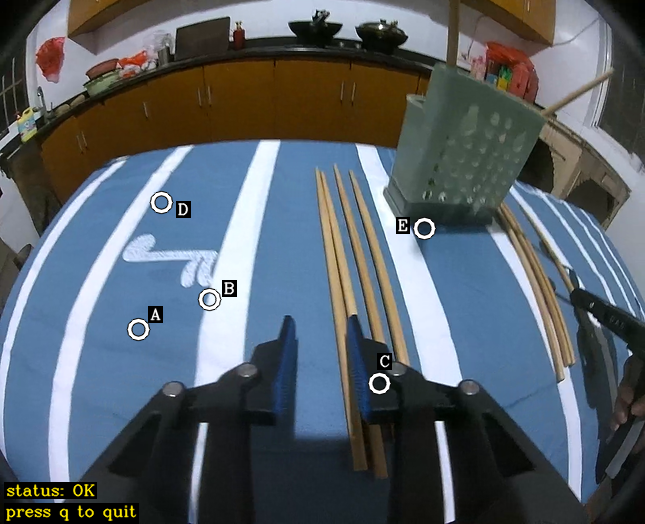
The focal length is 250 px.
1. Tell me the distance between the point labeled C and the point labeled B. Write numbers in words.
One hundred twenty-one millimetres.
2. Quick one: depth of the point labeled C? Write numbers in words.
Seventy-five millimetres.
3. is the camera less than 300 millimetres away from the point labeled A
Yes.
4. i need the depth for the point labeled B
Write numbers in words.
One hundred fifty millimetres.
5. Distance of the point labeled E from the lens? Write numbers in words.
Two hundred sixteen millimetres.
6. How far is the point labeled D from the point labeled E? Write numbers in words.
Two hundred sixty-four millimetres.
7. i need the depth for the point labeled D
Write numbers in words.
Two hundred fourteen millimetres.
